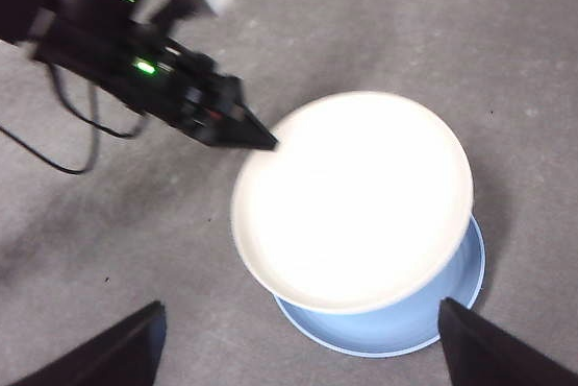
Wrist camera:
Looking at this photo, what's the depth of the white plate?
[A] 15.8 in
[B] 32.2 in
[C] 7.8 in
[D] 65.6 in
A
In the real world, how wide is the white plate?
[A] 4.1 in
[B] 7.7 in
B
